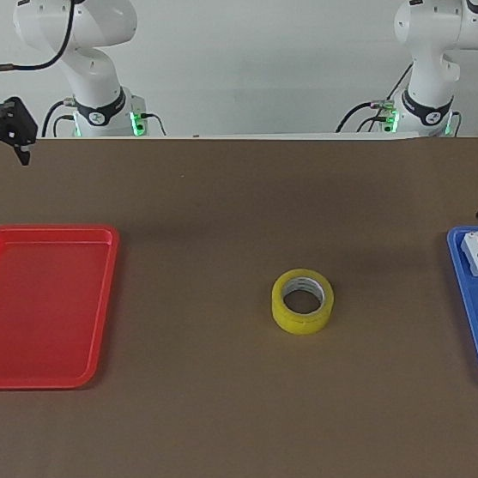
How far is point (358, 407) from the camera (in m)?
0.88
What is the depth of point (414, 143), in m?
1.24
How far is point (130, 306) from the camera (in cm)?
98.1
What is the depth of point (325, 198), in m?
1.14
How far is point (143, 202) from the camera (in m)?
1.13
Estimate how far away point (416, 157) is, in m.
1.22
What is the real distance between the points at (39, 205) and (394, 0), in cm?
121.5
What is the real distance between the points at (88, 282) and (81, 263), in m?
0.05
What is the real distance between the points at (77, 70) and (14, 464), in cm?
80.2
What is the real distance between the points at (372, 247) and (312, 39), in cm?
96.2
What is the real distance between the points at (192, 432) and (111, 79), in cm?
82.2
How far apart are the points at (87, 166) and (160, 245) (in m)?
0.28
